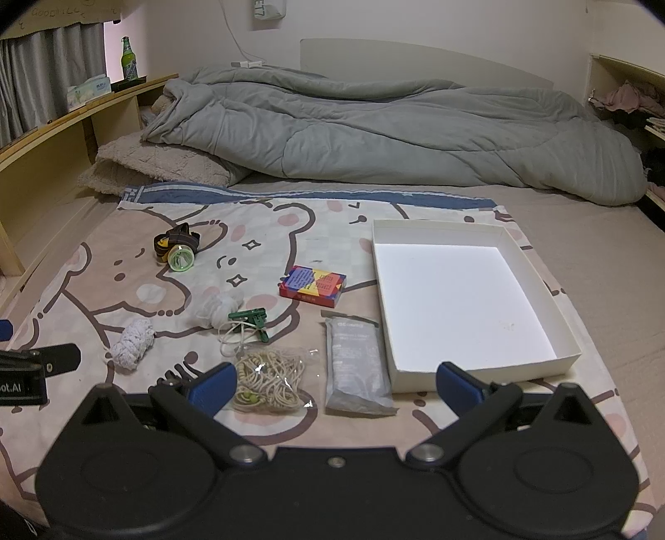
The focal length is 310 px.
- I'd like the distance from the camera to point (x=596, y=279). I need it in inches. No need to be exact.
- 20in.
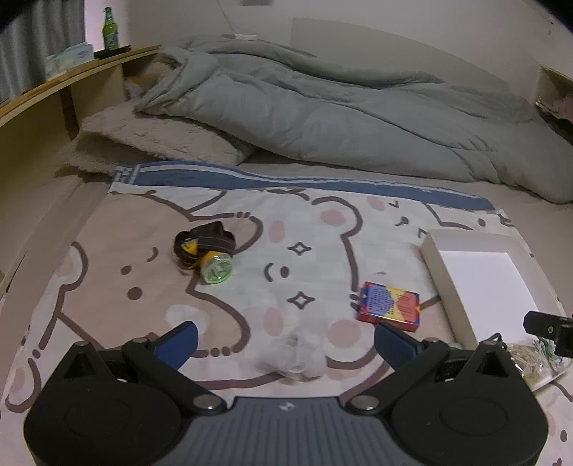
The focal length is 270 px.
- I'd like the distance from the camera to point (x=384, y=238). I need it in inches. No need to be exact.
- 18in.
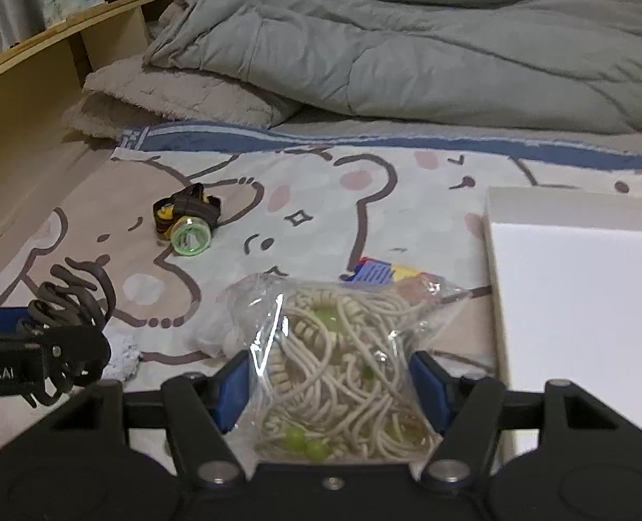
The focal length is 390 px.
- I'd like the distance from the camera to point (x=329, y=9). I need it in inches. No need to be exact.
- 28in.
